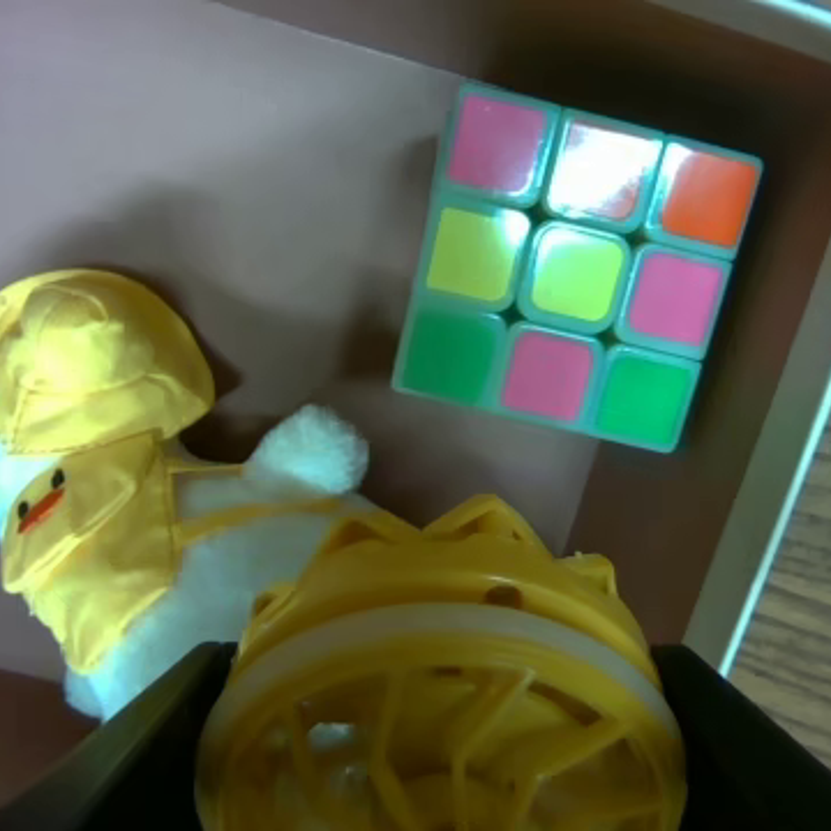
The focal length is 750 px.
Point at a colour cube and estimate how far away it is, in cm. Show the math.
Position in the image: (587, 220)
Edge pixels: (532, 422), (611, 121)
Apparent size = √((611 − 532)² + (422 − 121)²) = 311 px
Physical size ≈ 5.6 cm
Depth = focal length × physical size / apparent size = 750 × 5.6 / 311 = 13.5 cm
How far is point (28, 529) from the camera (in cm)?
15.3
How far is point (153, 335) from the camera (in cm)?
17.1
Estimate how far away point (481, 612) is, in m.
0.071
